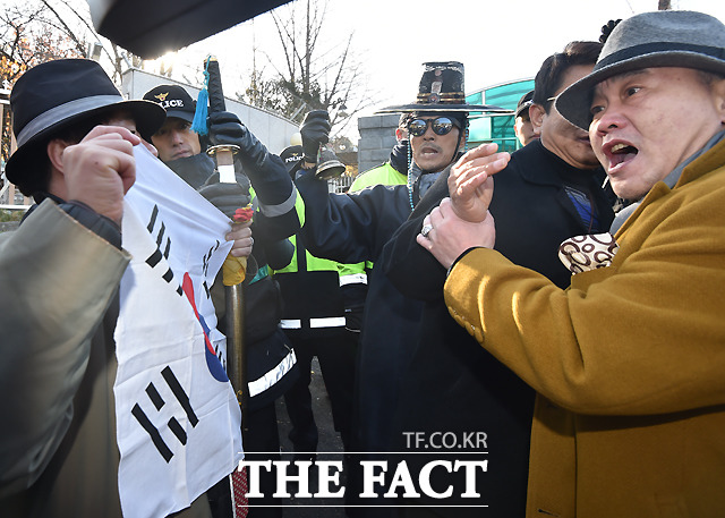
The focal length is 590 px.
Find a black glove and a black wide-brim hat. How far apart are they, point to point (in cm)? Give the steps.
Black glove: at (227, 193), depth ≈ 139.8 cm
Black wide-brim hat: at (65, 109), depth ≈ 108.6 cm
Gap in the image plane ≈ 25.5 cm
Depth gap = 139.8 - 108.6 = 31.2 cm
Distance = √(gap in the image plane² + depth gap²) = √(25.5² + 31.2²) = 40.3 cm
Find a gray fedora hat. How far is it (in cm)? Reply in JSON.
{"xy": [649, 53], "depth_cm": 92.8}
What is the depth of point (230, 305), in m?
1.443
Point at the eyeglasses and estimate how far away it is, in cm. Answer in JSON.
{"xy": [433, 122], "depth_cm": 184.2}
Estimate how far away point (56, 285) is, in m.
0.809
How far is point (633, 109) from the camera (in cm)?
96.8
